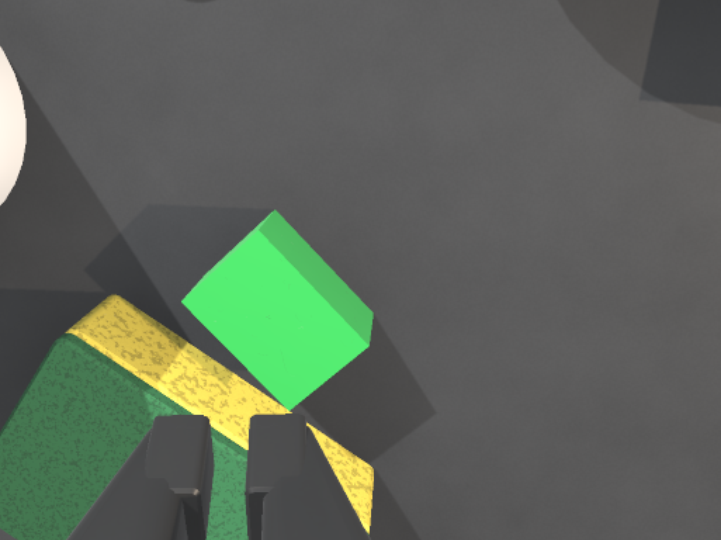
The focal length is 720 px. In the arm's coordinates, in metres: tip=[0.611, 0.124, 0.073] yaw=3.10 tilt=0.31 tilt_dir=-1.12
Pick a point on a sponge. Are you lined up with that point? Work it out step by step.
Sponge: at (107, 419)
Spot straight below the gripper: (321, 241)
Error right in the image: about -0.057 m
Error up in the image: about -0.044 m
Image right, in the arm's axes = (cos(yaw), sin(yaw)) = (cos(3.10), sin(3.10)) = (-0.999, 0.042)
Image up, in the arm's axes = (-sin(yaw), cos(yaw)) = (-0.042, -0.999)
Move = error right * image right + error up * image up = -0.057 * (-0.999, 0.042) + (-0.044) * (-0.042, -0.999) = (0.059, 0.042) m
New position = tip + move = (0.611, 0.124) + (0.059, 0.042) = (0.670, 0.166) m
Length of the move = sqrt(0.059^2 + 0.042^2) = 0.072 m
Lined up (within 0.02 m)? 0.072 >= 0.02, so no
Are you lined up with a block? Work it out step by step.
Block: at (281, 311)
Spot straight below the gripper: (321, 241)
Error right in the image: about -0.008 m
Error up in the image: about -0.014 m
Image right, in the arm's axes = (cos(yaw), sin(yaw)) = (cos(3.10), sin(3.10)) = (-0.999, 0.042)
Image up, in the arm's axes = (-sin(yaw), cos(yaw)) = (-0.042, -0.999)
Move = error right * image right + error up * image up = -0.008 * (-0.999, 0.042) + (-0.014) * (-0.042, -0.999) = (0.009, 0.014) m
New position = tip + move = (0.611, 0.124) + (0.009, 0.014) = (0.620, 0.138) m
Length of the move = sqrt(0.009^2 + 0.014^2) = 0.017 m
Lined up (within 0.02 m)? 0.017 < 0.02, so yes
